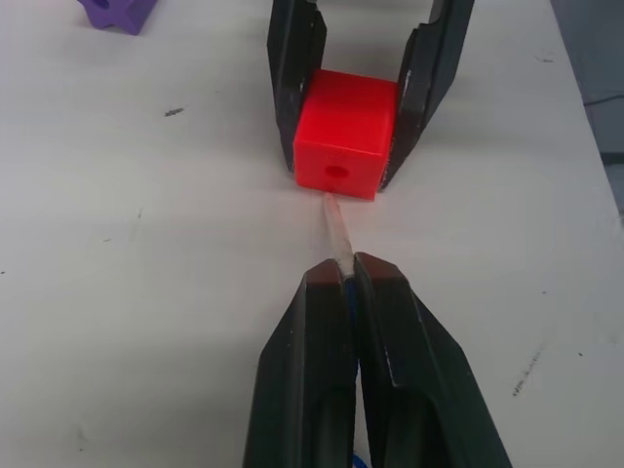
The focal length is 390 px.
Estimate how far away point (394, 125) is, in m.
0.120
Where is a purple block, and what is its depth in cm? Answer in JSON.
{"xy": [129, 15], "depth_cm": 16.7}
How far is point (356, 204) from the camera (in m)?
0.135
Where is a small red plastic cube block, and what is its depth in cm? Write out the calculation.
Location: (343, 138)
Opposite edges: (333, 191), (355, 75)
Span in the image = sqrt((355 - 333)^2 + (191 - 75)^2) = 118 px
True span ≈ 3.8 cm
Distance from the camera = focal length * true span / span in the image = 390 * 3.8 / 118 = 12.6 cm
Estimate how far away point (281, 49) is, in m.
0.117
